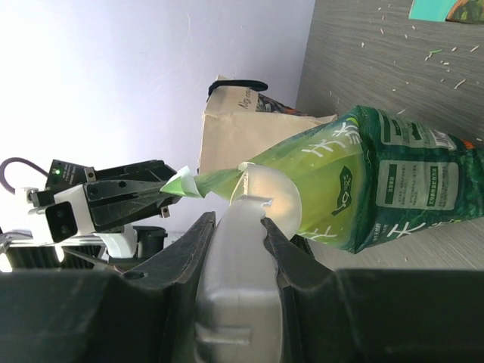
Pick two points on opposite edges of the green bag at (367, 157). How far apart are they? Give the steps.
Physical size ≈ 14.4 cm
Opposite edges: (353, 109), (391, 240)
Size in the image = √((391 - 353)² + (240 - 109)²) = 136 px
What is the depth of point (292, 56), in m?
0.81
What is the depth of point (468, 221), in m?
0.30
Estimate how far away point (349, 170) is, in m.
0.26
